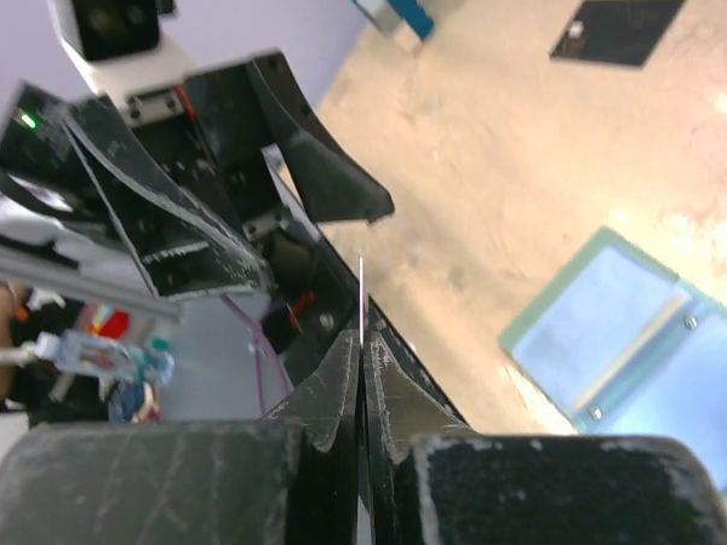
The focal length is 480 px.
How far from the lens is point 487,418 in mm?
325

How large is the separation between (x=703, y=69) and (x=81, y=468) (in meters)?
0.37

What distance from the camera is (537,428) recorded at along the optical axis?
0.30 m

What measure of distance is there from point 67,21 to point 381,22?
14.05 inches

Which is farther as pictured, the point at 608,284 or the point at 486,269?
the point at 486,269

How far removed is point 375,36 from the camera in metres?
0.62

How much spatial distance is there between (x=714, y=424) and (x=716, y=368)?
0.087 feet

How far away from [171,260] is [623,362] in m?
0.25

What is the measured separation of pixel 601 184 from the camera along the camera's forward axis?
12.55 inches

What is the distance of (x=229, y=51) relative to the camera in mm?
642

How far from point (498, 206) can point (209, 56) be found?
466mm

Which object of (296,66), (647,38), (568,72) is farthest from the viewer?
(296,66)

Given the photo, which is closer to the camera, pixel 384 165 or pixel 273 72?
pixel 273 72

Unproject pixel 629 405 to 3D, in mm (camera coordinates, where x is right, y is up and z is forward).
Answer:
(144, -72, 253)

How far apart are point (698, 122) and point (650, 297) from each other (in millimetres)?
114

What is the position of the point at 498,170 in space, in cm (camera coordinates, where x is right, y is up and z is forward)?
(11.1, 8.4, 39.1)

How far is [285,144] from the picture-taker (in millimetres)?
270

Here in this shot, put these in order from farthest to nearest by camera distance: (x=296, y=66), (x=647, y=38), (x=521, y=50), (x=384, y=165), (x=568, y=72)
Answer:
(x=296, y=66), (x=384, y=165), (x=521, y=50), (x=568, y=72), (x=647, y=38)

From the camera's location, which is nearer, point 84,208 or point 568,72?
point 84,208

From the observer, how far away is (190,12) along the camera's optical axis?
1.973ft

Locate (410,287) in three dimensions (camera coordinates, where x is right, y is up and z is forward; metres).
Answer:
(0.042, -0.014, 0.425)

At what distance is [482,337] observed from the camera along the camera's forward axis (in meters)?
0.35

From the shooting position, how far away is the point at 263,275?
19.3 centimetres
